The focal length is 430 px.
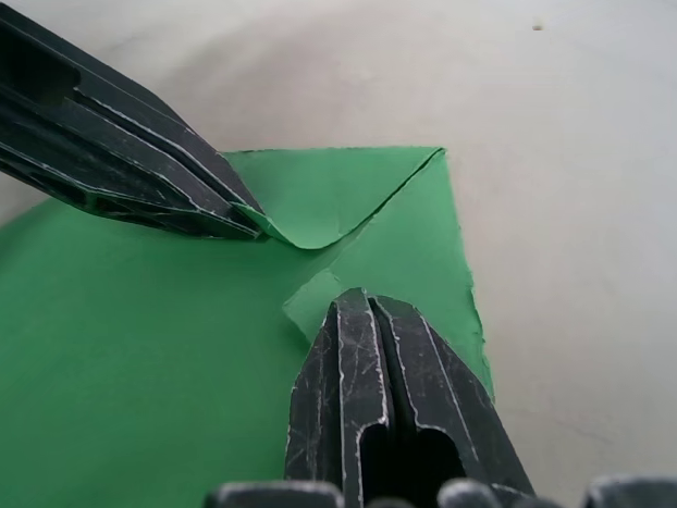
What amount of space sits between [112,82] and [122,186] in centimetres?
2.5

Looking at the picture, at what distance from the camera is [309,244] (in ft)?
0.390

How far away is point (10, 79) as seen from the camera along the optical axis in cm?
9.0

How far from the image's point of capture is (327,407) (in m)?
0.061

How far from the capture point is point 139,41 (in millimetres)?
192

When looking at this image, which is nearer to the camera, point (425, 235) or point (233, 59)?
point (425, 235)

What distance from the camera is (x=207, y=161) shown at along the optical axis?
10.7 cm

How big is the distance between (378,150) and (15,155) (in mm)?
97

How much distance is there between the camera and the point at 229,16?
202mm

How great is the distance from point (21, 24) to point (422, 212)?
4.17 inches

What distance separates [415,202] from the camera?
0.412 feet

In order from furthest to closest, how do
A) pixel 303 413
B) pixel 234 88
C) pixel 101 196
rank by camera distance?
pixel 234 88, pixel 101 196, pixel 303 413

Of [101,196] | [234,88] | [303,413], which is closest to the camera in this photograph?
[303,413]

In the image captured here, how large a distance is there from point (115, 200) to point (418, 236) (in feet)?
0.255

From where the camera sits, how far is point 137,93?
103 millimetres

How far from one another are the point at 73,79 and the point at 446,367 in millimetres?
100

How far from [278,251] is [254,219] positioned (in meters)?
0.013

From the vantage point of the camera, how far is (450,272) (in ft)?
0.372

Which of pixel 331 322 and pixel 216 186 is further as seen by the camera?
pixel 216 186

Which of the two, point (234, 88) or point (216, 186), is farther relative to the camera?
point (234, 88)

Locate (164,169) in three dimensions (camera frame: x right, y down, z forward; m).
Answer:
(-0.041, -0.020, 0.101)

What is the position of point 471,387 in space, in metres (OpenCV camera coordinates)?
(0.020, 0.020, 0.065)

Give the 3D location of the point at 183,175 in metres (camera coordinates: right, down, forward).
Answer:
(-0.038, -0.019, 0.103)
